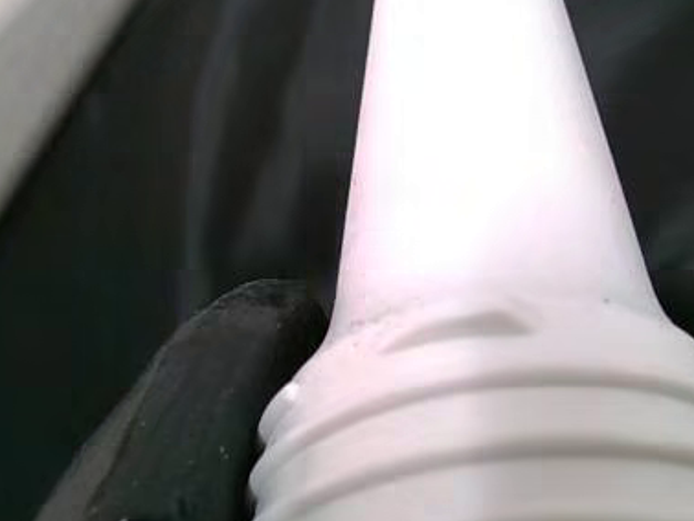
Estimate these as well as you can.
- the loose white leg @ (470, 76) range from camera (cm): 9
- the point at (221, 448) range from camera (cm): 6
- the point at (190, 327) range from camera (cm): 8
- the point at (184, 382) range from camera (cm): 7
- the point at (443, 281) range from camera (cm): 7
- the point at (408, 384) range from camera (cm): 6
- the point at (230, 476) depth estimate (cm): 6
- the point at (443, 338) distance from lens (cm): 6
